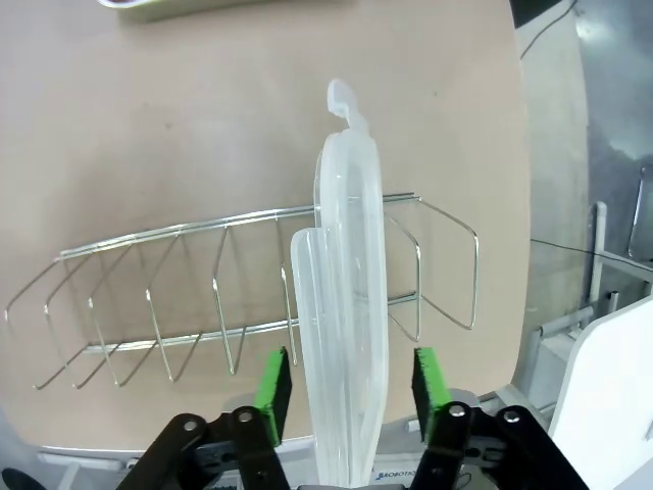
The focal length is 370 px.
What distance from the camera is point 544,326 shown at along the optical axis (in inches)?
57.93

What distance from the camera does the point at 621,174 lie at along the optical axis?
133.8 cm

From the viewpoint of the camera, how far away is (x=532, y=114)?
3.943 feet

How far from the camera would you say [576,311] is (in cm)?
148.9

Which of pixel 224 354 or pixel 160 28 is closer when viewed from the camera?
pixel 160 28

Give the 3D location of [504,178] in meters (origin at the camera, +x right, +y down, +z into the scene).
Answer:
(0.158, -0.067, 0.299)

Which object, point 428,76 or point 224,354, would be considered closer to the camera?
point 428,76

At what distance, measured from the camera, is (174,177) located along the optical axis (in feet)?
0.840

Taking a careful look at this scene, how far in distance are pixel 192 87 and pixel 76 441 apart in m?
0.377

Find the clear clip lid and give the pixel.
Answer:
(347, 305)

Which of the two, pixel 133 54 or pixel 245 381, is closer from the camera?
pixel 133 54

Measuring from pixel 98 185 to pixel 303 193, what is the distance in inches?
6.41

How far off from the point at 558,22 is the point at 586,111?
409 millimetres

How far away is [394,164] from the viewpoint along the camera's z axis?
280 mm

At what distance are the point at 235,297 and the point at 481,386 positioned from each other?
270 mm

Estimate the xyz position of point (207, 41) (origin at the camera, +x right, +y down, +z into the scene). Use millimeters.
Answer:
(-88, -157, 233)

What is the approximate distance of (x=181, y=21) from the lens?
0.739ft

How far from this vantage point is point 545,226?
1.320m
